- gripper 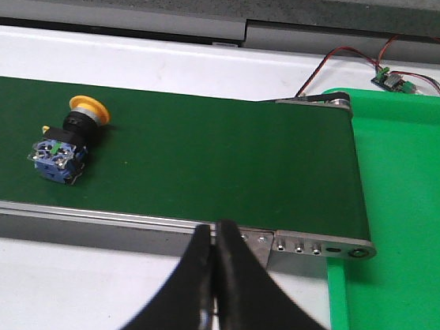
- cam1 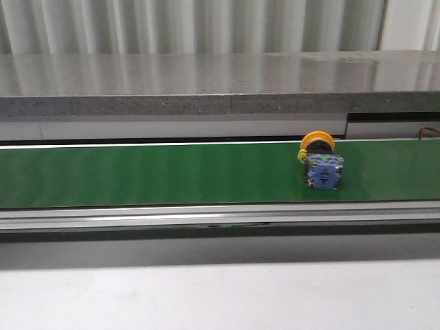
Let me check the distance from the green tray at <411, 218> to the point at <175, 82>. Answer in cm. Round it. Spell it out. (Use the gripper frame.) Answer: Thirty-two centimetres
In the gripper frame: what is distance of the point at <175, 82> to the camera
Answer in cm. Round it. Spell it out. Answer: Fifty-one centimetres
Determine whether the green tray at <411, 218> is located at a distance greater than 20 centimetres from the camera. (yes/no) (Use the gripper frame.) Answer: Yes
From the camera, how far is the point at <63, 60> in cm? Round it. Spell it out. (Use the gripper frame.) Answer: Fifty-three centimetres
